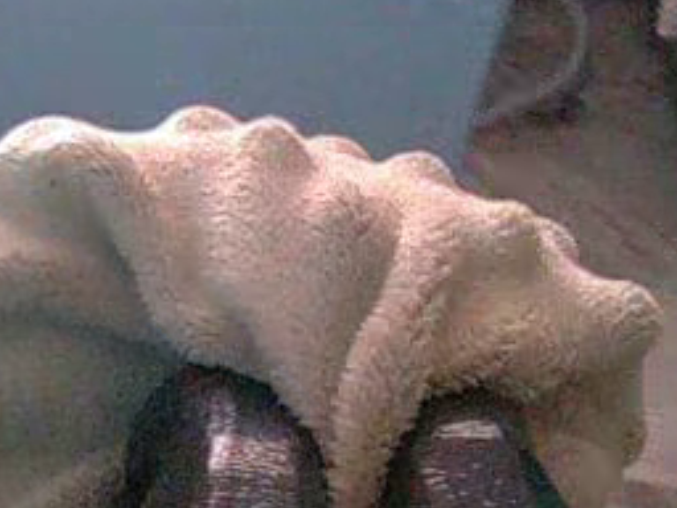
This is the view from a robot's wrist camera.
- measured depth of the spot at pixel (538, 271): 95 millimetres
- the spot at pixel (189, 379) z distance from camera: 86 millimetres
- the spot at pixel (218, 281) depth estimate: 88 millimetres
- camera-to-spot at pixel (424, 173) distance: 115 millimetres
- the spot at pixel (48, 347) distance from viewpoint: 102 millimetres
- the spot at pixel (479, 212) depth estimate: 95 millimetres
